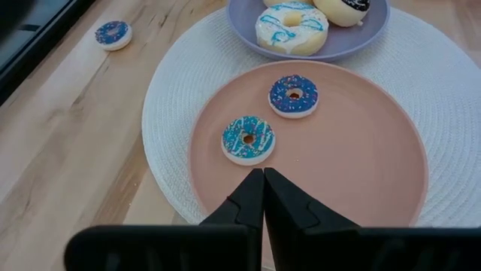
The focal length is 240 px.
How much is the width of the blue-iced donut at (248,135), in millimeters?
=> ~47 millimeters
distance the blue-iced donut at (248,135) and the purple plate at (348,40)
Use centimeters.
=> ~18.4 centimeters
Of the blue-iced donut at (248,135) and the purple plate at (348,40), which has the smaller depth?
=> The blue-iced donut
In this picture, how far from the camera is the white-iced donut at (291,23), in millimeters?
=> ~280 millimeters
